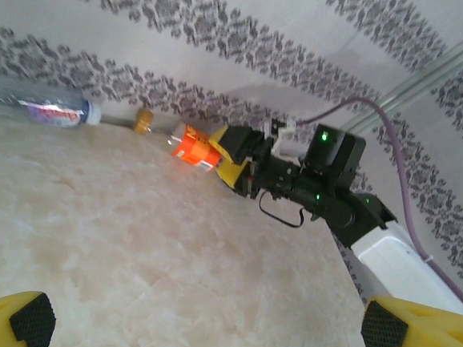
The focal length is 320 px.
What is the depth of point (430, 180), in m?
0.662
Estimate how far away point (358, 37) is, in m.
0.517
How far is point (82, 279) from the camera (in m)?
0.366
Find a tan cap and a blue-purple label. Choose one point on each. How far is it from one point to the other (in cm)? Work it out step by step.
Tan cap: pixel (144, 115), depth ≈ 51.9 cm
Blue-purple label: pixel (50, 115), depth ≈ 40.1 cm
Gap in the image plane ≈ 10.2 cm
Depth gap = 51.9 - 40.1 = 11.8 cm
Straight-line distance = √(gap in the image plane² + depth gap²) = √(10.2² + 11.8²) = 15.6 cm
